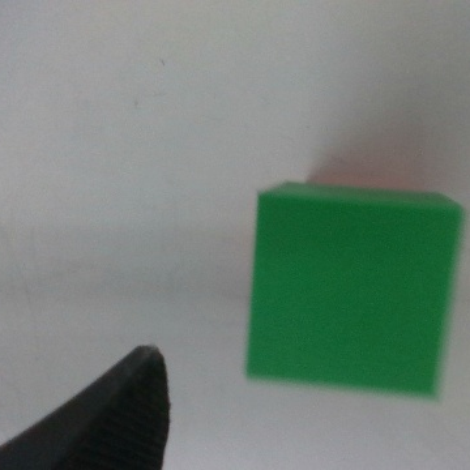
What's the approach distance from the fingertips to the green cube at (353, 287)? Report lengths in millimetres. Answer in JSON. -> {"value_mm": 38}
